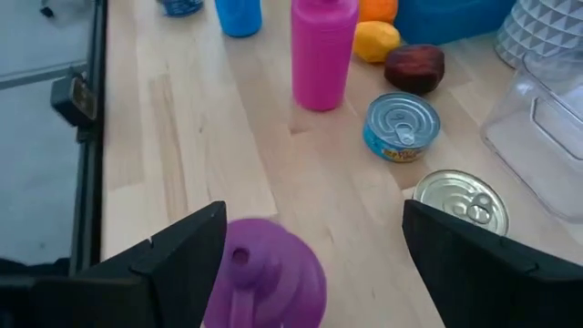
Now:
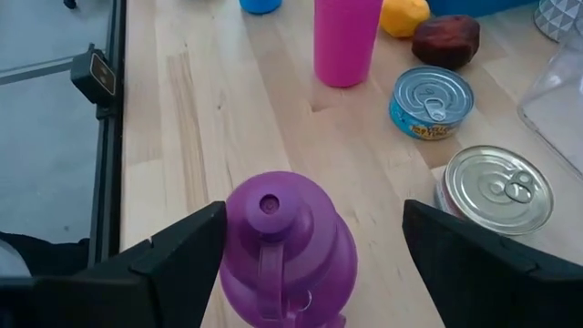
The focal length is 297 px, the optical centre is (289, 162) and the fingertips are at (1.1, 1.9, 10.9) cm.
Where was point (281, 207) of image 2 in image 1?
[250, 259]
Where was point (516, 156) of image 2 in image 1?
[477, 179]
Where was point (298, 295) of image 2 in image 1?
[269, 327]
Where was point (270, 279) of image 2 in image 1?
[241, 322]
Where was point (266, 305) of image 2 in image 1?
out of view
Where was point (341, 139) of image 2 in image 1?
[318, 162]
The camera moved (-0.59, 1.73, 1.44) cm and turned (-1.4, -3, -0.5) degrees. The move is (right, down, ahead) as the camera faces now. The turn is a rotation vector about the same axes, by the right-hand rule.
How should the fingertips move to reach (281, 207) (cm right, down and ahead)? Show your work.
In image 1: (250, 259)
Lens distortion: small
Without the rotation = (250, 259) rotated by (1.4, 3, 0.5) degrees = (265, 250)
Parallax in y = 250 − 207 = 43 px
Pixels from centre = 250 − 162 = 88 px
Depth = (focal length × move down − pixels from centre × move ahead) / parallax = (297 × 1.73 − 88 × 1.44) / 43 = (513.81 − 126.72) / 43 = 387.09 / 43 = 9.0 cm
Right of the camera = (x − centre x) × depth / focal length = (281 − 289) × 9.0 / 297 = -0.2 cm
Down from the camera = (y − centre y) × depth / focal length = (207 − 162) × 9.0 / 297 = 1.4 cm
From the fingertips = (right, down, depth) − fingertips = (-0.2, 1.4, 9.0) − (1.1, 1.9, 10.9) = (-1.3, -0.5, -1.9) cm
Between the fingers? maybe
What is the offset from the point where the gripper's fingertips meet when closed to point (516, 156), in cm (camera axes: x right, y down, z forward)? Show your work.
In image 1: (477, 179)
Lens distortion: small
Without the rotation = (477, 179) rotated by (1.4, 3, 0.5) degrees = (499, 174)
Parallax in y = 174 − 156 = 18 px
Pixels from centre = 174 − 162 = 12 px
Depth = (focal length × move down − pixels from centre × move ahead) / parallax = (297 × 1.73 − 12 × 1.44) / 18 = (513.81 − 17.28) / 18 = 496.53 / 18 = 27.6 cm
Right of the camera ≈ 21.4 cm
Down from the camera ≈ -0.5 cm
From the fingertips = (right, down, depth) − fingertips = (21.4, -0.5, 27.6) − (1.1, 1.9, 10.9) = (20.3, -2.4, 16.7) cm
Between the fingers? no
